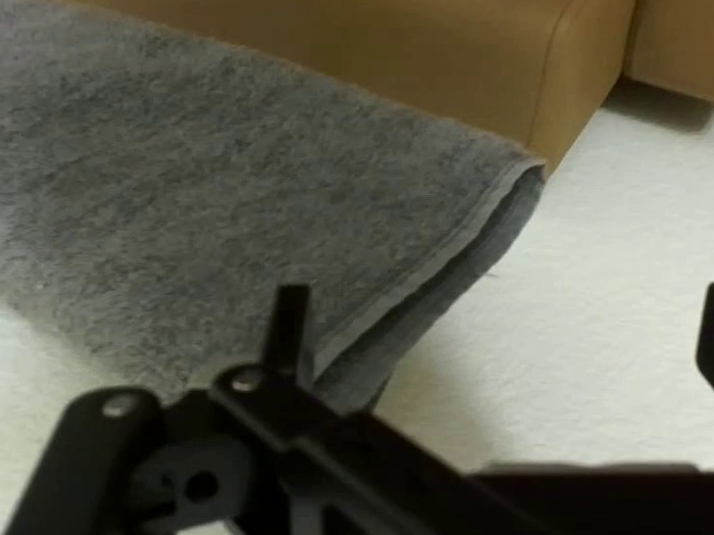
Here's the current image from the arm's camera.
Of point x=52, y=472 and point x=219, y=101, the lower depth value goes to point x=52, y=472.
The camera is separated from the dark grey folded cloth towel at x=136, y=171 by 0.27 m.
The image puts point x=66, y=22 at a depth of 0.37 m.
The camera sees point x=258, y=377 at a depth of 0.12 m.
